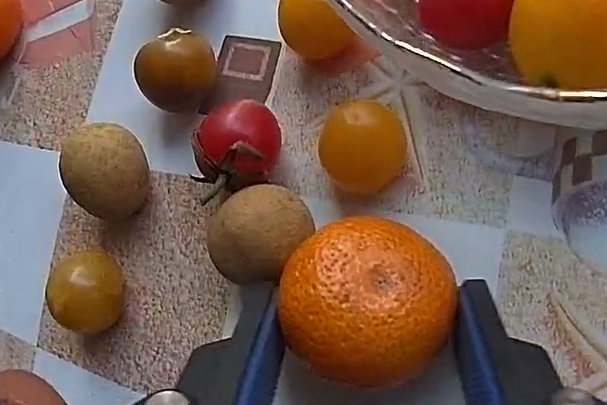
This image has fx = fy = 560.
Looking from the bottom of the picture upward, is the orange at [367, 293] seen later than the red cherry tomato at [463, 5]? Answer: No
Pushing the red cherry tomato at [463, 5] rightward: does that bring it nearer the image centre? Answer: No
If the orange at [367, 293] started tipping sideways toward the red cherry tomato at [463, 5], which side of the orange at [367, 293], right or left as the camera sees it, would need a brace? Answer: Right
